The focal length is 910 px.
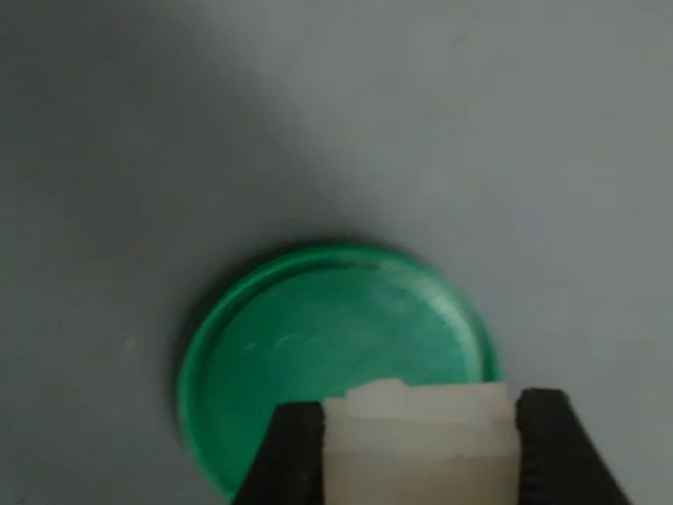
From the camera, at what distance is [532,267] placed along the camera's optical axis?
24.2 cm

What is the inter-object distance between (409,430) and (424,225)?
125mm

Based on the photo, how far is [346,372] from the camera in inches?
9.58

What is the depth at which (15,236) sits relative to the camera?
22.4 cm

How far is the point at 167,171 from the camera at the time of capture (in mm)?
223

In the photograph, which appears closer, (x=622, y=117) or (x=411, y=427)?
(x=411, y=427)

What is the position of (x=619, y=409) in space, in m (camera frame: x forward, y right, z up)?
(0.259, 0.081, -0.045)

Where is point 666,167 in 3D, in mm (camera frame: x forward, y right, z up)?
(236, 87, 22)

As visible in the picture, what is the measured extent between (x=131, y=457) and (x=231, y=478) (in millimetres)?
27

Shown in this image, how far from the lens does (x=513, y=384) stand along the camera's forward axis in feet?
0.83

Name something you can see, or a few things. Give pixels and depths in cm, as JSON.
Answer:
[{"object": "green lid", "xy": [330, 358], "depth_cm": 24.1}, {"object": "white terminal", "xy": [415, 463], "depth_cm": 11.2}]

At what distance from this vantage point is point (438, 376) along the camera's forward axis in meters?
0.25

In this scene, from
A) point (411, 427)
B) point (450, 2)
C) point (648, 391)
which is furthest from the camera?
point (648, 391)

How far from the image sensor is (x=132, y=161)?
221 mm

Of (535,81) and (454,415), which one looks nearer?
(454,415)

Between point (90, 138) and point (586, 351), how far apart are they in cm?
14.3

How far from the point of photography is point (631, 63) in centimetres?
22.6

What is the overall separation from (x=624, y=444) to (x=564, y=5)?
12.7 cm
